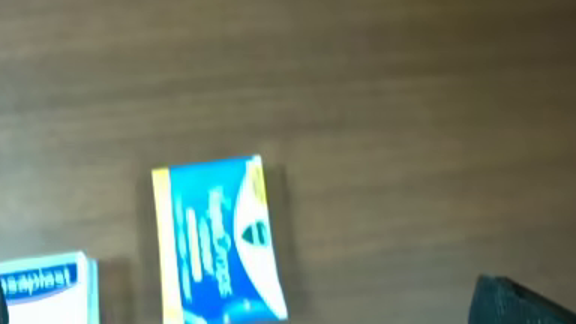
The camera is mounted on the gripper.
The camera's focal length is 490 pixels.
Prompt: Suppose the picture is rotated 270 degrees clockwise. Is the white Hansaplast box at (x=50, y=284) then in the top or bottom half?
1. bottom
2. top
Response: 1. bottom

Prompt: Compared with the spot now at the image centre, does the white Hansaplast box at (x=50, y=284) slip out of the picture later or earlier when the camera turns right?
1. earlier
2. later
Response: 1. earlier

